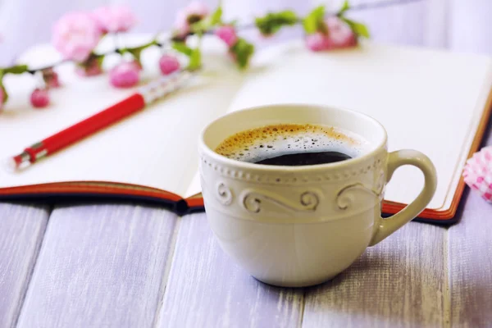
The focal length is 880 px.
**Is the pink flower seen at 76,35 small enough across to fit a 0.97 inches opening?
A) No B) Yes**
A) No

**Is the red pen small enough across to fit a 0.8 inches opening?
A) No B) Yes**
B) Yes

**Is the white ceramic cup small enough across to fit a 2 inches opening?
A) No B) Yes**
A) No

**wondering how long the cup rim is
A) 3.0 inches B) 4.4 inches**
A) 3.0 inches

